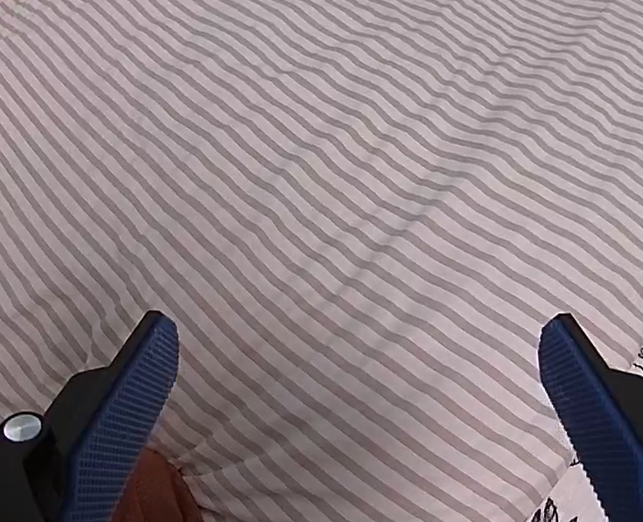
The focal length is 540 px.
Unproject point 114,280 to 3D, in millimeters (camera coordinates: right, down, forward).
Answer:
(-209, 24, 514)

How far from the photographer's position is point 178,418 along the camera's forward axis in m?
0.47

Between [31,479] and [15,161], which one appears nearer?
[31,479]

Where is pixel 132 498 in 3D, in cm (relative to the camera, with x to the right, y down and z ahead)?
(-15.3, 19.6, 38.6)

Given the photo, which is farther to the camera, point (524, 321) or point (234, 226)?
point (234, 226)

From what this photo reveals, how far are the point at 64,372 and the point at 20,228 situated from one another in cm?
17.8

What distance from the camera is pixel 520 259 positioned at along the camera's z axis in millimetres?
477

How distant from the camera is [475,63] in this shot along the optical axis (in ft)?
1.99

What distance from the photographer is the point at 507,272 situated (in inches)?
18.59

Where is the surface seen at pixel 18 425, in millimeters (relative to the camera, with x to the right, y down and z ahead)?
(-51, 29, 78)

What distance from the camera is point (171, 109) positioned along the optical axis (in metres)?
0.60

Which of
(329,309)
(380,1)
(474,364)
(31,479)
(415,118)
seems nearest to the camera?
(31,479)

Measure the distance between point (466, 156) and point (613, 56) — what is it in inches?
10.26

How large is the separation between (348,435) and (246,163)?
30.5 cm

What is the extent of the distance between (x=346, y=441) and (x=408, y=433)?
1.97 inches

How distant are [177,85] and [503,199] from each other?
1.320ft

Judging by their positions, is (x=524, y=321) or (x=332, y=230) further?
(x=332, y=230)

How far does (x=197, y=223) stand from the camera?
536mm

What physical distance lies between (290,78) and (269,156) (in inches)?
4.51

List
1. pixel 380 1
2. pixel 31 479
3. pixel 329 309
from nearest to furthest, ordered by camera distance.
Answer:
pixel 31 479, pixel 329 309, pixel 380 1

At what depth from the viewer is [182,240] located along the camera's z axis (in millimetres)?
529

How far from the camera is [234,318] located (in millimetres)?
497

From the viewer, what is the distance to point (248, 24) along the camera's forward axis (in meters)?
0.65
